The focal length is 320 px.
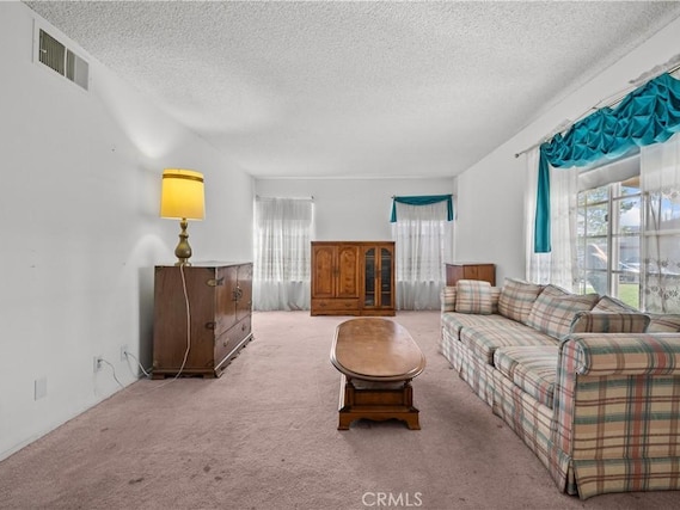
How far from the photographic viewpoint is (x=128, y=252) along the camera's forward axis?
2.64 metres

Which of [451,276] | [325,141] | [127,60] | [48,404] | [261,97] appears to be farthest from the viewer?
[451,276]

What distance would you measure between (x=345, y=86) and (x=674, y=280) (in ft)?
8.29

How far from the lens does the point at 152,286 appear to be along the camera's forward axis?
2.94 m

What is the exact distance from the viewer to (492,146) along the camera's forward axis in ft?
13.0

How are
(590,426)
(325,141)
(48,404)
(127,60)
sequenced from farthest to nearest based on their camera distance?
(325,141), (127,60), (48,404), (590,426)

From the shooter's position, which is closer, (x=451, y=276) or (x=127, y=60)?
(x=127, y=60)

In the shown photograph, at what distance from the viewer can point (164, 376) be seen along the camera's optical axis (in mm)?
2735

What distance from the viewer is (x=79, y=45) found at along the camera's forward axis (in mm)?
2184

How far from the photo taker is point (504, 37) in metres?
1.92

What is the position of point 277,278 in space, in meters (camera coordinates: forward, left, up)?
(5.78, 1.09, -0.43)

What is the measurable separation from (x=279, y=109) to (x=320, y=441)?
2725mm

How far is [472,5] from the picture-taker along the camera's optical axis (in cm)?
168

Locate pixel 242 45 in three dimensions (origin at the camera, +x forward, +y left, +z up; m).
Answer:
(2.10, 0.63, 1.35)

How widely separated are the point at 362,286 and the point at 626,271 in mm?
3477

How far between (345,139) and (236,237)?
2252 mm

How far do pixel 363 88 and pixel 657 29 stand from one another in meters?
1.88

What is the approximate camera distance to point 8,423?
5.71 feet

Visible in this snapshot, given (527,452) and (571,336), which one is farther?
(527,452)

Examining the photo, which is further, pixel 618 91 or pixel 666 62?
pixel 618 91

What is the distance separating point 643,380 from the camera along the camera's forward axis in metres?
1.30

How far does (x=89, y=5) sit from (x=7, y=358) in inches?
76.2

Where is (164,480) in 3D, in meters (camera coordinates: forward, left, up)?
(1.50, 0.79, -1.03)
